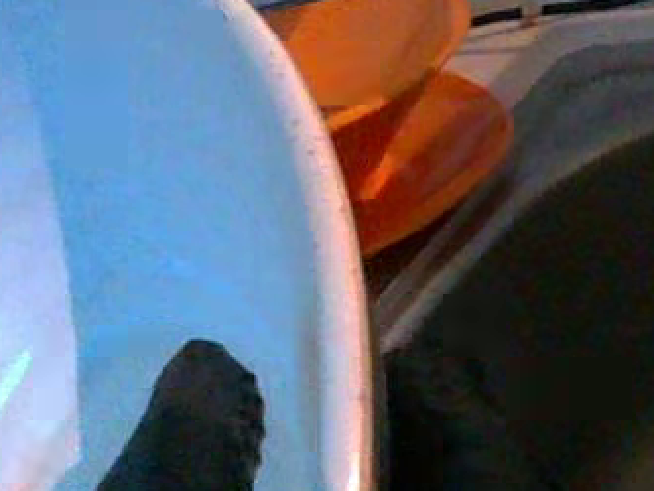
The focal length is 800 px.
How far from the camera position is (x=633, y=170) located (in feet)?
1.059

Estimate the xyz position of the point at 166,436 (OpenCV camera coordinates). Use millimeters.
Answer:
(-16, 19, 75)

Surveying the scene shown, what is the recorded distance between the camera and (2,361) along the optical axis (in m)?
0.169

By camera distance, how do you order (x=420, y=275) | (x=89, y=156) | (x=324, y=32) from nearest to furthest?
(x=89, y=156) < (x=420, y=275) < (x=324, y=32)

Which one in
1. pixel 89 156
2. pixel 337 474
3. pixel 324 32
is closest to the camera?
pixel 337 474

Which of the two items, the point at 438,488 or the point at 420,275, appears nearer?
the point at 438,488

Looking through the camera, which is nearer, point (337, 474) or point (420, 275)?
point (337, 474)

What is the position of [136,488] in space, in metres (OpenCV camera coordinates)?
(-0.017, 0.022, 0.069)

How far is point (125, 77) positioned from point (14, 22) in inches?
1.00

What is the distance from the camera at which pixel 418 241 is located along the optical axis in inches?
12.00

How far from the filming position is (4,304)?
168 mm

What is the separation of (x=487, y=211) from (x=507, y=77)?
10.6 cm

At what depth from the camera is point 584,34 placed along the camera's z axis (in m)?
0.399

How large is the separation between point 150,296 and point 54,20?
0.173ft

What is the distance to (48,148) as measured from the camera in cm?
15.4

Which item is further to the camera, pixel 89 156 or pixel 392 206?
pixel 392 206

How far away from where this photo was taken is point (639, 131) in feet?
1.064

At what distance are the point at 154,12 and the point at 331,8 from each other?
27.8cm

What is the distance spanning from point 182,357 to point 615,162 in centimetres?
26.8

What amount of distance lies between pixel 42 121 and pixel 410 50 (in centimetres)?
20.9

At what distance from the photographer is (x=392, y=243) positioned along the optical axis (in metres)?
0.306

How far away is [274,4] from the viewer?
0.525 meters

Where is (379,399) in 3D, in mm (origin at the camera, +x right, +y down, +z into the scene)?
(5, 15, 79)
